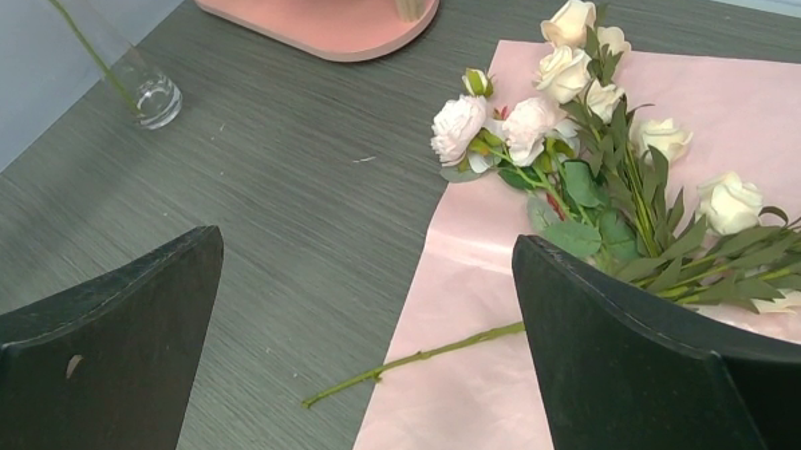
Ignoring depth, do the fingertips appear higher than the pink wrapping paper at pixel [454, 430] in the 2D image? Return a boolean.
True.

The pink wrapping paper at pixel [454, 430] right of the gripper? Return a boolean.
true

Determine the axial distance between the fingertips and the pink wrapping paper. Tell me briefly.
About 2.2 cm, forward only.

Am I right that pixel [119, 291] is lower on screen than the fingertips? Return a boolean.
True.

